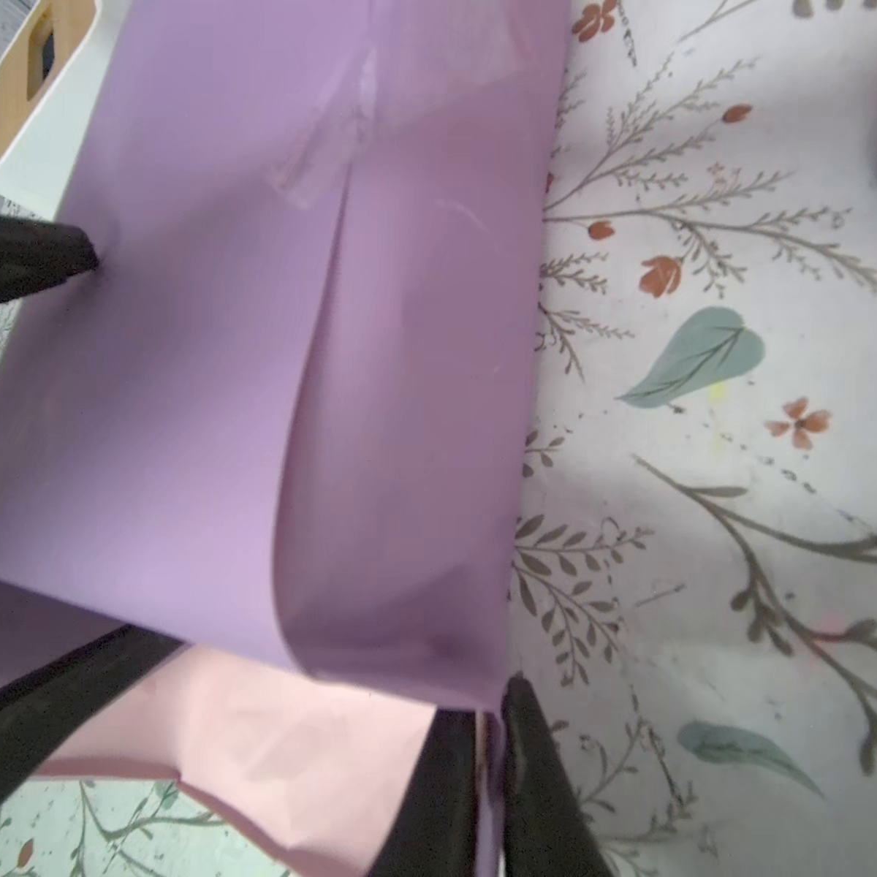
Input: How close are the fingertips to the lilac paper @ (126, 470), distance-wise, in m? Tell me briefly.
Output: Measured from the fingertips, the lilac paper @ (126, 470) is 0.077 meters away.
